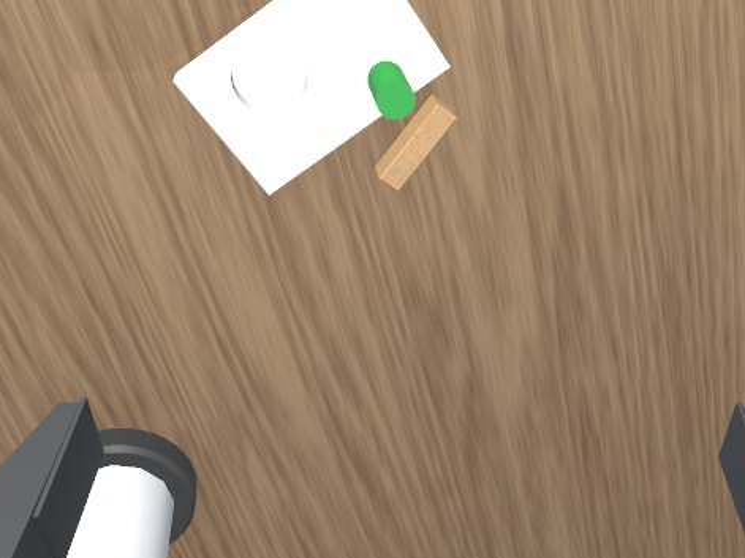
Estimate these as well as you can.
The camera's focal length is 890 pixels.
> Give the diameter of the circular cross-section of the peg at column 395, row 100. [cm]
1.8
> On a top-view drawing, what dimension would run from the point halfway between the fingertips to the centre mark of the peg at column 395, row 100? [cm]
5.0
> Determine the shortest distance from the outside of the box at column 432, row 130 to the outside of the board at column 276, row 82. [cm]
1.1
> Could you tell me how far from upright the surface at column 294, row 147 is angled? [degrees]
90
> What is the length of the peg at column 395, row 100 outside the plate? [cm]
3.9
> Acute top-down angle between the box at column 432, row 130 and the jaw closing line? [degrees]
52
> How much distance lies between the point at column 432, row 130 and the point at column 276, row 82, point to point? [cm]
8.4
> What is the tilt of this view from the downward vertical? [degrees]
28
